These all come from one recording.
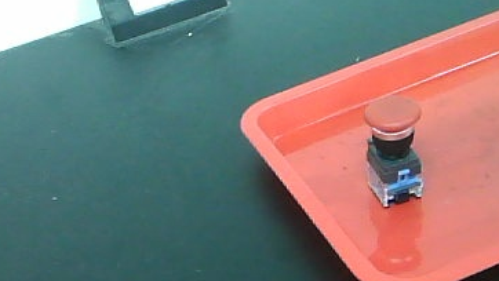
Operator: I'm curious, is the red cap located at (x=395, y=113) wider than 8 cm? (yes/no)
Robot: No
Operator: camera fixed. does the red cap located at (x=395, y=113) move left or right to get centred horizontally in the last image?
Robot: Left
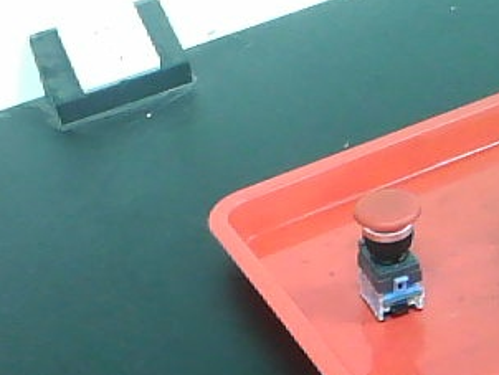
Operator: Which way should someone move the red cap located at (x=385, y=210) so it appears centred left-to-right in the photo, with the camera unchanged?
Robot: Left
